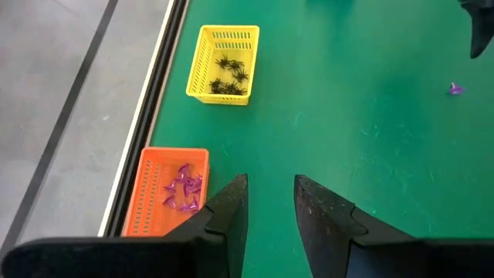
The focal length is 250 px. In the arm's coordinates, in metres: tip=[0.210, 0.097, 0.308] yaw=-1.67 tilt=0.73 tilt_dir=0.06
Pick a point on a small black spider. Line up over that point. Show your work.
Small black spider: at (235, 64)
Spot straight below the gripper: (285, 223)
Offset right in the picture ≈ -0.082 m
Offset up in the picture ≈ 0.304 m
Picture right, in the arm's axes = (cos(yaw), sin(yaw)) = (cos(-1.67), sin(-1.67)) = (-0.099, -0.995)
Picture up, in the arm's axes = (-sin(yaw), cos(yaw)) = (0.995, -0.099)
Move = offset right * picture right + offset up * picture up = -0.082 * (-0.099, -0.995) + 0.304 * (0.995, -0.099) = (0.311, 0.051) m
Target = tip + move = (0.210, 0.097) + (0.311, 0.051) = (0.521, 0.148) m
Distance to move = sqrt(0.311^2 + 0.051^2) = 0.315 m
Lined up already (within 0.02 m)? 0.315 >= 0.02, so no
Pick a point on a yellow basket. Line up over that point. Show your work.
Yellow basket: at (230, 41)
Spot straight below the gripper: (285, 223)
Offset right in the picture ≈ -0.089 m
Offset up in the picture ≈ 0.346 m
Picture right, in the arm's axes = (cos(yaw), sin(yaw)) = (cos(-1.67), sin(-1.67)) = (-0.099, -0.995)
Picture up, in the arm's axes = (-sin(yaw), cos(yaw)) = (0.995, -0.099)
Move = offset right * picture right + offset up * picture up = -0.089 * (-0.099, -0.995) + 0.346 * (0.995, -0.099) = (0.353, 0.054) m
Target = tip + move = (0.210, 0.097) + (0.353, 0.054) = (0.563, 0.151) m
Distance to move = sqrt(0.353^2 + 0.054^2) = 0.357 m
Lined up already (within 0.02 m)? 0.357 >= 0.02, so no
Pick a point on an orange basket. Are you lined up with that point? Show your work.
Orange basket: at (153, 218)
Spot straight below the gripper: (285, 223)
Offset right in the picture ≈ -0.219 m
Offset up in the picture ≈ 0.009 m
Picture right, in the arm's axes = (cos(yaw), sin(yaw)) = (cos(-1.67), sin(-1.67)) = (-0.099, -0.995)
Picture up, in the arm's axes = (-sin(yaw), cos(yaw)) = (0.995, -0.099)
Move = offset right * picture right + offset up * picture up = -0.219 * (-0.099, -0.995) + 0.009 * (0.995, -0.099) = (0.031, 0.217) m
Target = tip + move = (0.210, 0.097) + (0.031, 0.217) = (0.241, 0.314) m
Distance to move = sqrt(0.031^2 + 0.217^2) = 0.219 m
Lined up (within 0.02 m)? 0.219 >= 0.02, so no
